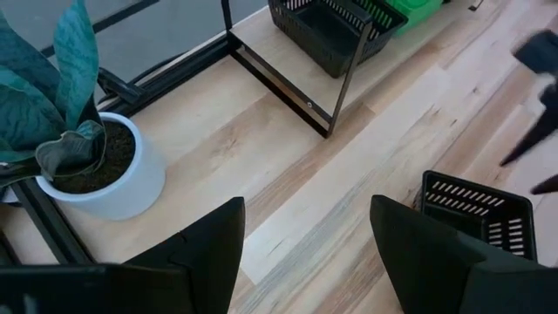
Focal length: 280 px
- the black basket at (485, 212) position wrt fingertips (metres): right by 0.227, down by 0.114 and forward by 0.191
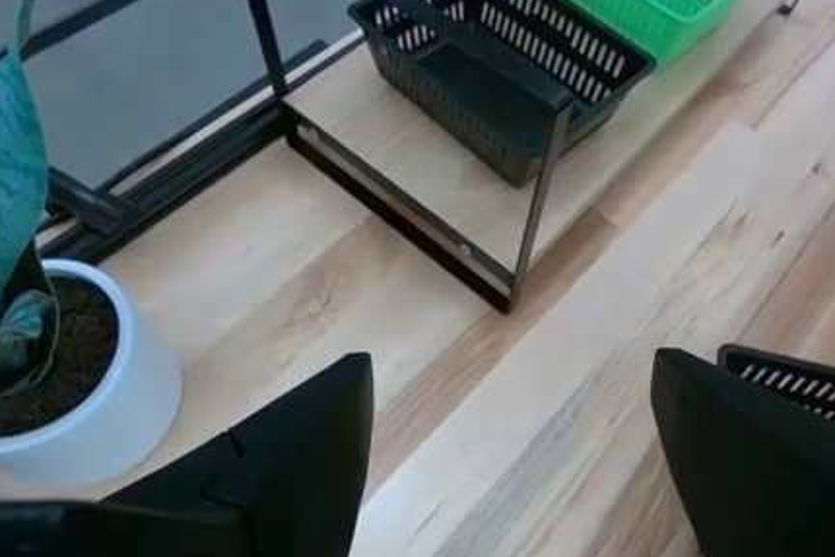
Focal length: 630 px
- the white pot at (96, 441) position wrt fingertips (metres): left by 0.179, down by 0.120 and forward by 0.151
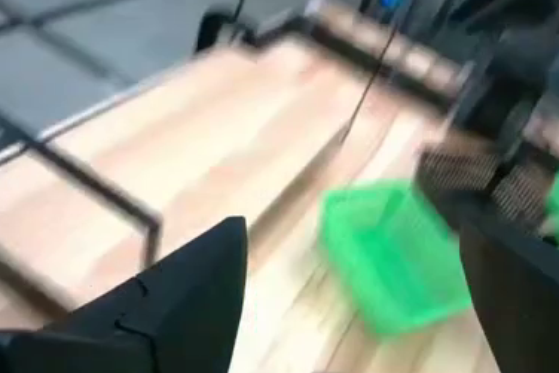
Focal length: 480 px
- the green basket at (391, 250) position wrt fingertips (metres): right by 0.080, down by 0.228 and forward by 0.371
